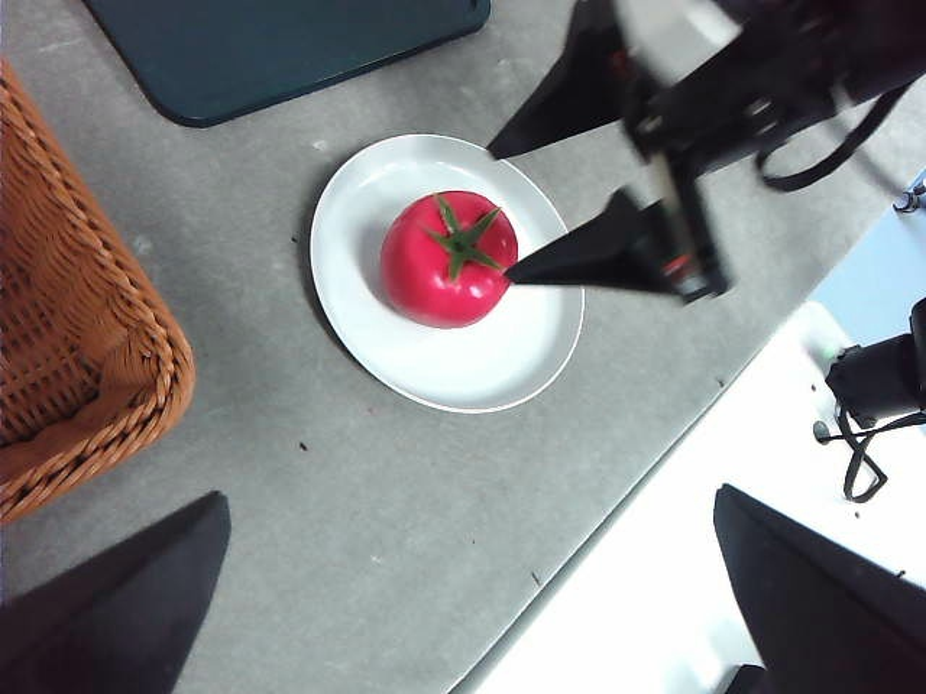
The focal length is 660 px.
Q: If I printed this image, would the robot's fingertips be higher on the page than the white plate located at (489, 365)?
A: No.
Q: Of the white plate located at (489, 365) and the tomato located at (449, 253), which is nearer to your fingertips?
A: The tomato is nearer.
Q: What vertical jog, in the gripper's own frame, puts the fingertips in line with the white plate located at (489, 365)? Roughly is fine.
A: The TCP, moving up or down in the gripper frame to center on the white plate located at (489, 365), needs to go 86mm down.
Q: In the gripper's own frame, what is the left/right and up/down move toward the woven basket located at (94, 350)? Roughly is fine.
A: Move the gripper 177mm to the left and 38mm down.
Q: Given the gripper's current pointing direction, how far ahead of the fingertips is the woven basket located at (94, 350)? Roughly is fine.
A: The woven basket located at (94, 350): 183mm.
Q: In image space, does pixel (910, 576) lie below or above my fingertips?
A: Pixel (910, 576) appears below the fingertips in the camera image.
